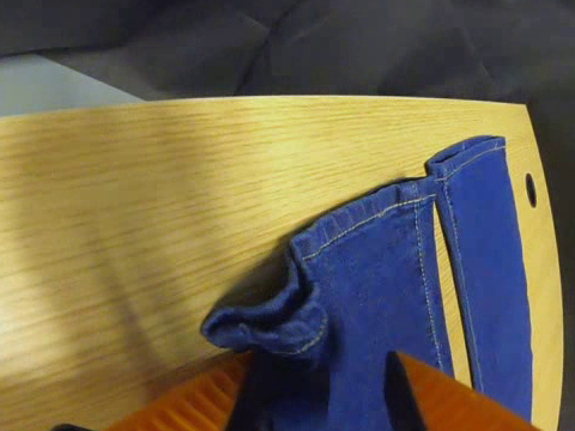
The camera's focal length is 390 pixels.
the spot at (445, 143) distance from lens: 29.1 cm
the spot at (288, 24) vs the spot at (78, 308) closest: The spot at (78, 308)
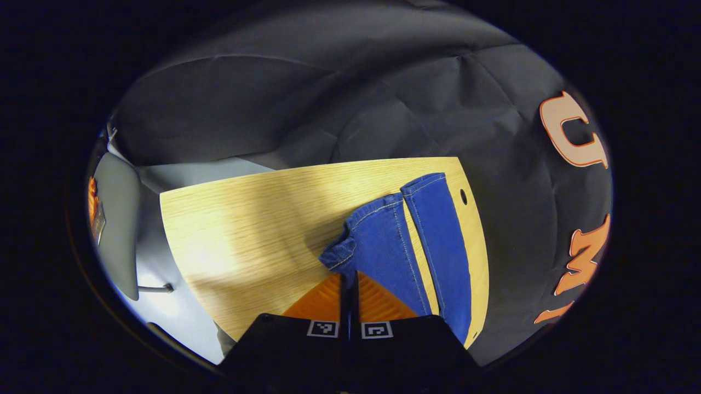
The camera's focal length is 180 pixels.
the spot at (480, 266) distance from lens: 47.2 cm
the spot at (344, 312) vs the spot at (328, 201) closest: The spot at (344, 312)
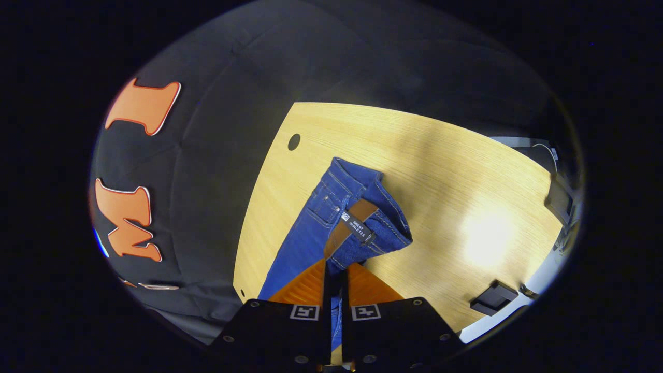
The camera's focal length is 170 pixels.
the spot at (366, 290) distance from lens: 8.2 cm
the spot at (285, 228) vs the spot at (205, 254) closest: The spot at (285, 228)
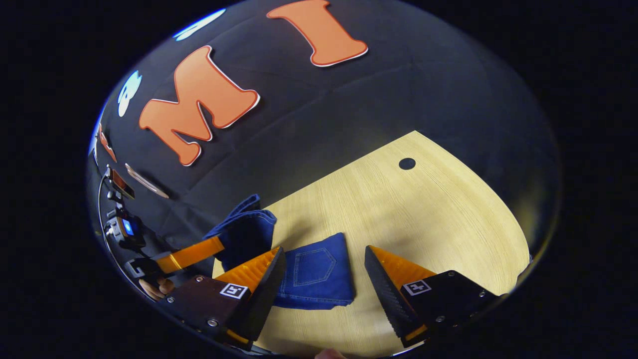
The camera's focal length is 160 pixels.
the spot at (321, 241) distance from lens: 38.2 cm
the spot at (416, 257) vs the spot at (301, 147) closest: The spot at (416, 257)
